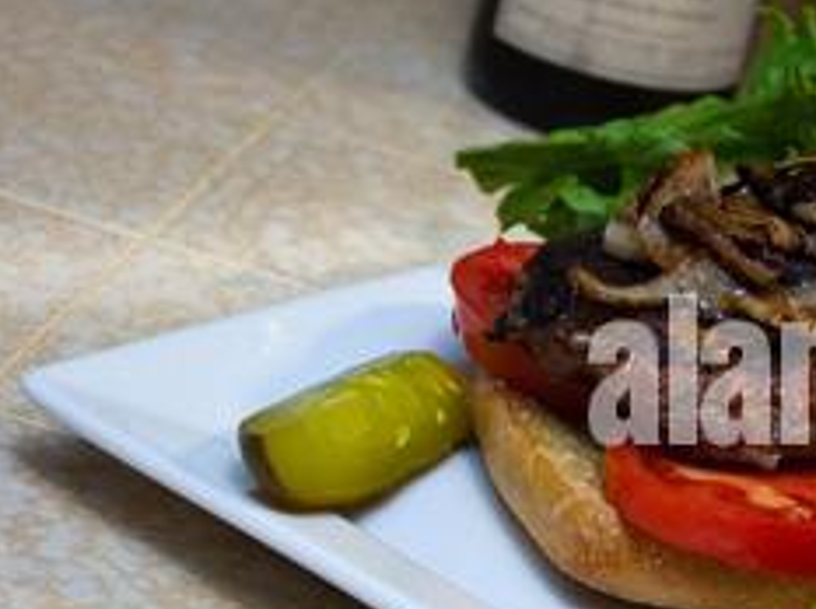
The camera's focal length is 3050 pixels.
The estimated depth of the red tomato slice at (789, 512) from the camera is 22.9 inches.
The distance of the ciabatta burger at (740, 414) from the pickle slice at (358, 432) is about 3.0 inches.
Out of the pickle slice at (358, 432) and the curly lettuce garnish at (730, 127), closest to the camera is the pickle slice.
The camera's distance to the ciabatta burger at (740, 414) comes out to 23.0 inches.
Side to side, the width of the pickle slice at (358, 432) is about 1.0 inches.
